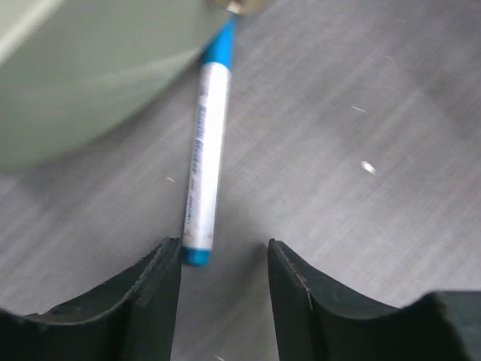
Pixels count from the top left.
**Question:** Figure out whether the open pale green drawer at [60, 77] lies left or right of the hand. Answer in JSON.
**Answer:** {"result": "left"}

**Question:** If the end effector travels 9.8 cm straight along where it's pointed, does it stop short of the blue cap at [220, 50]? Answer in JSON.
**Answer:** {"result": false}

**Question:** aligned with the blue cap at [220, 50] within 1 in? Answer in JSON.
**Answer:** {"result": false}

